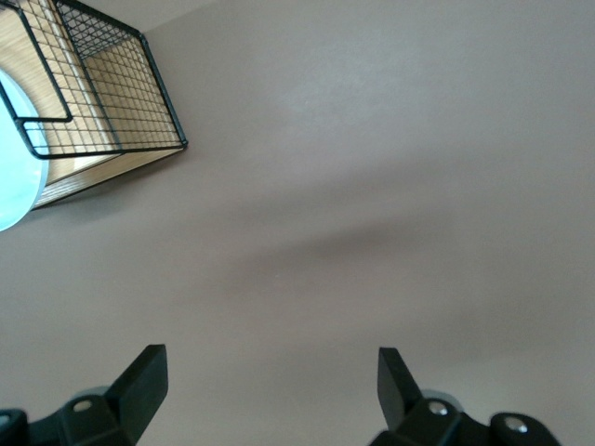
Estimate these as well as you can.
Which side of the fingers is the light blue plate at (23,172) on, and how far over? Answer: 267 millimetres to the left, approximately.
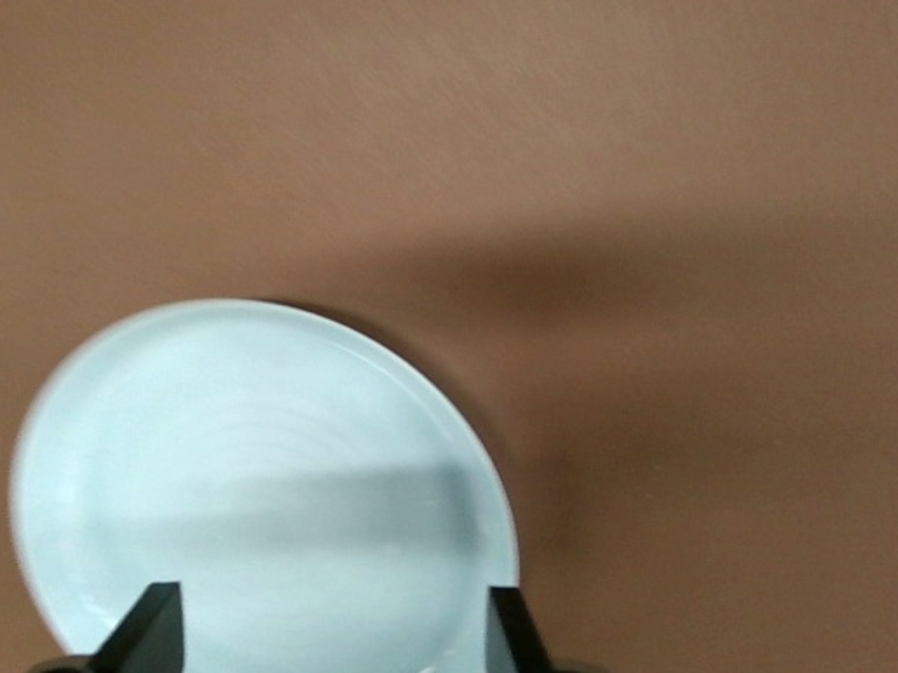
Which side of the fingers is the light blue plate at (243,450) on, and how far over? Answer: 41 millimetres to the left, approximately.
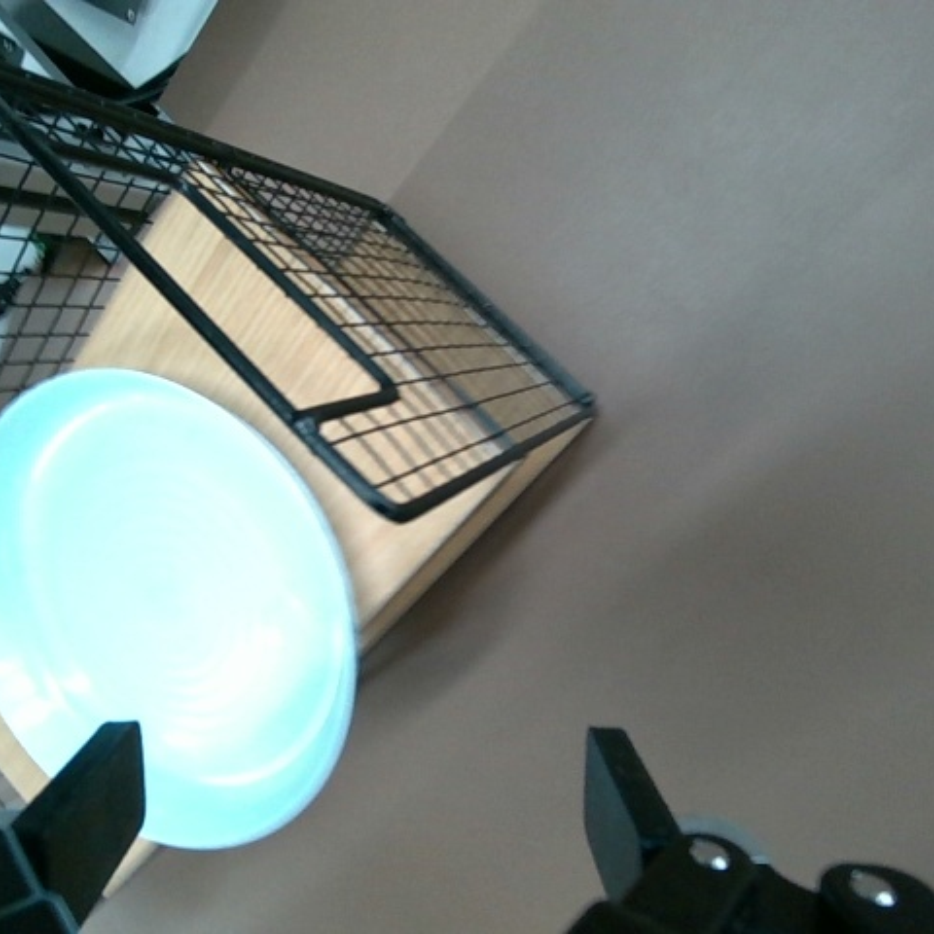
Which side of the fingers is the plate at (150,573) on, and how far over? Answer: 93 millimetres to the left, approximately.
